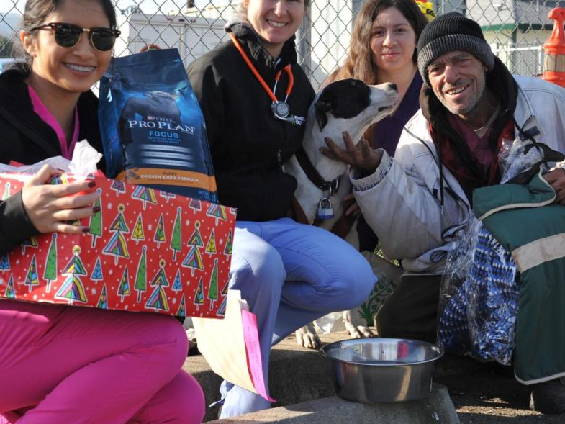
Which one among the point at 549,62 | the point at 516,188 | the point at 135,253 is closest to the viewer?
the point at 135,253

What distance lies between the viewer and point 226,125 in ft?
10.3

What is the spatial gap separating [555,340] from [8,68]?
2107 mm

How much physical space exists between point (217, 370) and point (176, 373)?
546 mm

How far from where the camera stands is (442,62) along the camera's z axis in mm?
3467

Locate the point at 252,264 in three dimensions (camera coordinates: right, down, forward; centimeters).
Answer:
(-10, 18, 286)

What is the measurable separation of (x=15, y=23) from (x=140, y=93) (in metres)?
0.46

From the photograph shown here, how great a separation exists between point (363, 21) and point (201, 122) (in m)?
1.92

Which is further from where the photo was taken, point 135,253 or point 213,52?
point 213,52

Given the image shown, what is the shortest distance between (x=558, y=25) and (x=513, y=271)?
2.06 m

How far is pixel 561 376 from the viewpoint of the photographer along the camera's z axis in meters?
3.10

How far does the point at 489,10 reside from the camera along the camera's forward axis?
2663 cm

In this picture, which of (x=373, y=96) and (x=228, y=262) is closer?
(x=228, y=262)

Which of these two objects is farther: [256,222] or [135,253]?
[256,222]

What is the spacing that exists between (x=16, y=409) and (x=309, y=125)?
166cm

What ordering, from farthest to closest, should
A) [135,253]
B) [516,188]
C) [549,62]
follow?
[549,62] → [516,188] → [135,253]

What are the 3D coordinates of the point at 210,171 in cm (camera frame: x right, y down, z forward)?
(-23, -13, 262)

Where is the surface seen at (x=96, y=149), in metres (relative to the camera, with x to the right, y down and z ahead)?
(-0.57, -0.19, 2.58)

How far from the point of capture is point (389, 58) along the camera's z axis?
4.20 meters

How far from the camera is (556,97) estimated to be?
353 centimetres

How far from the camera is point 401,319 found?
11.5ft

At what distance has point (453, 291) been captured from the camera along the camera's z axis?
10.9 feet

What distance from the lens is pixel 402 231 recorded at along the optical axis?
347 cm
